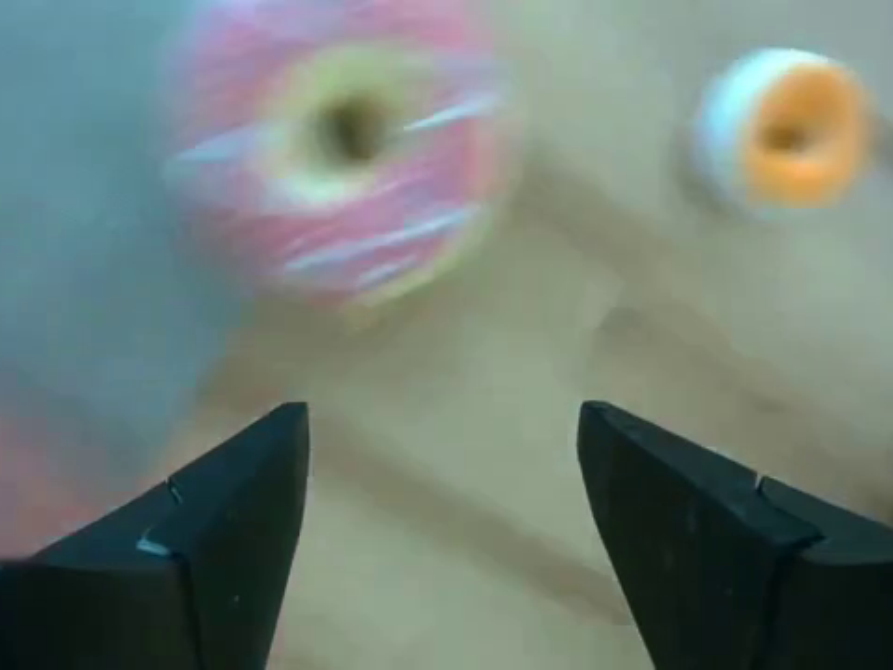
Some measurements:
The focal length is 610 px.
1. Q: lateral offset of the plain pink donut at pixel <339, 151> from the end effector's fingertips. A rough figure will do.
3 cm left
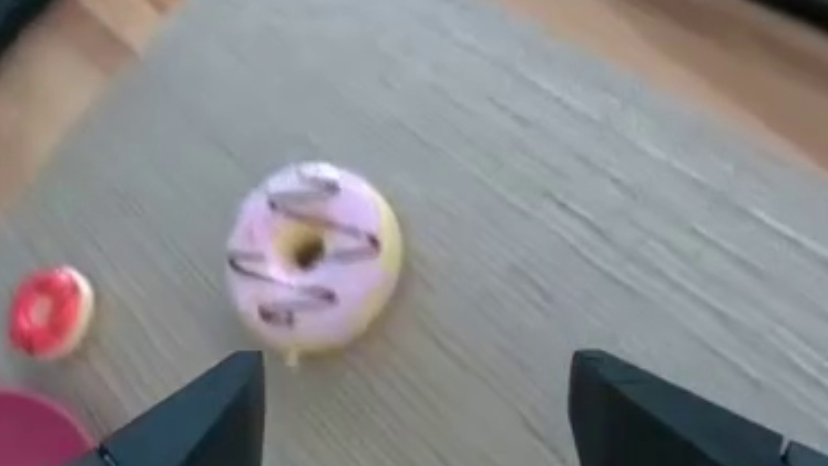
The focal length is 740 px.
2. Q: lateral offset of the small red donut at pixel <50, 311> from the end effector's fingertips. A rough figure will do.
17 cm left
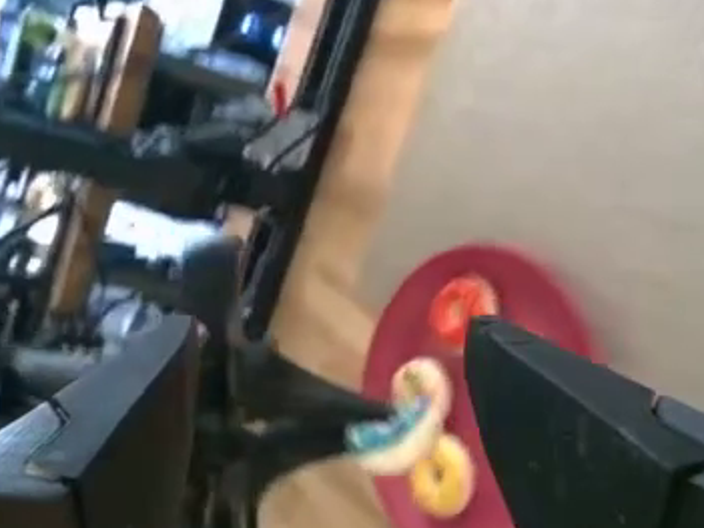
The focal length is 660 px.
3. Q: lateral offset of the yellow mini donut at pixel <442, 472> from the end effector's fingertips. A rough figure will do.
9 cm right
